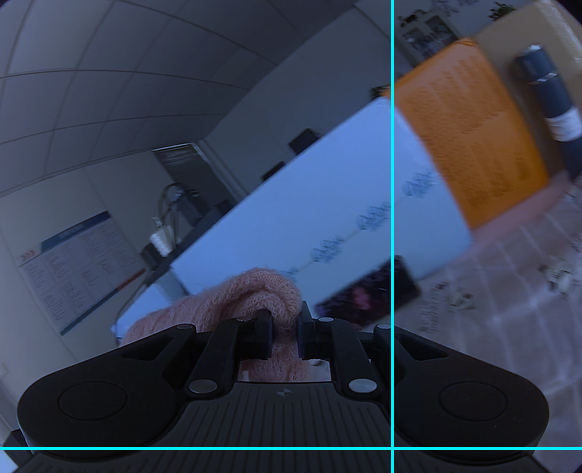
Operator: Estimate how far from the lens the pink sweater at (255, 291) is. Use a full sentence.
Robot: The distance between the lens and the pink sweater at (255, 291) is 0.4 feet.
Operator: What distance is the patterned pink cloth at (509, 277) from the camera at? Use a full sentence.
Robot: The image puts the patterned pink cloth at (509, 277) at a depth of 0.8 feet.
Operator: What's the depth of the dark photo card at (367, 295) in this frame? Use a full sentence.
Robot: The depth of the dark photo card at (367, 295) is 1.3 feet.
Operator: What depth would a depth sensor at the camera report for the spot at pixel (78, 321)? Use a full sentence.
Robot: The camera is separated from the spot at pixel (78, 321) by 5.6 feet.
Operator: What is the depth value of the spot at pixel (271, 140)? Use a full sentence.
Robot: The camera is separated from the spot at pixel (271, 140) by 13.2 feet.
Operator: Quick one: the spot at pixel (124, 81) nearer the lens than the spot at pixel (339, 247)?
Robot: No.
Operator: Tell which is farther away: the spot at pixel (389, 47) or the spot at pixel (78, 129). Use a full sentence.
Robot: Between the spot at pixel (389, 47) and the spot at pixel (78, 129), the greater distance from the camera belongs to the spot at pixel (389, 47).
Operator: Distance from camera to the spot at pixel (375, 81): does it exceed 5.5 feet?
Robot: Yes.
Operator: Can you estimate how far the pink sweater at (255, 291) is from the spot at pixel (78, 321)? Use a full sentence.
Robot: The real-world distance between the spot at pixel (78, 321) and the pink sweater at (255, 291) is approximately 7.8 feet.
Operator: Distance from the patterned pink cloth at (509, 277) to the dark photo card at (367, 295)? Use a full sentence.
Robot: Taking depth into account, the dark photo card at (367, 295) and the patterned pink cloth at (509, 277) are 0.7 feet apart.
